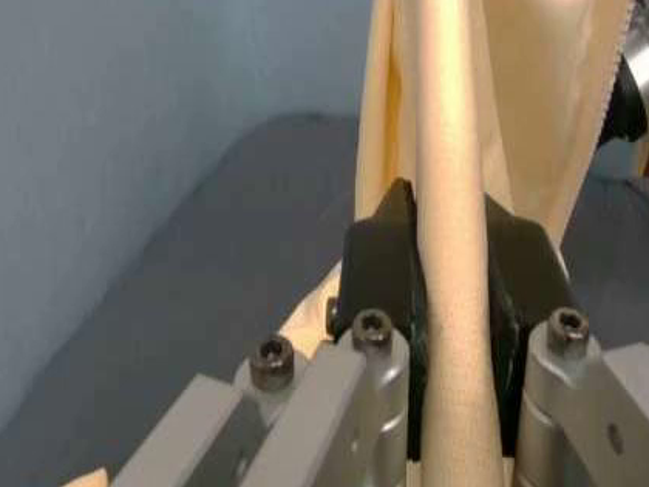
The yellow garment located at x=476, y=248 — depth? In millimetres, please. 109
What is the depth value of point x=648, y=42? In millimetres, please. 364
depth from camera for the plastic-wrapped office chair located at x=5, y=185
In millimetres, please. not visible
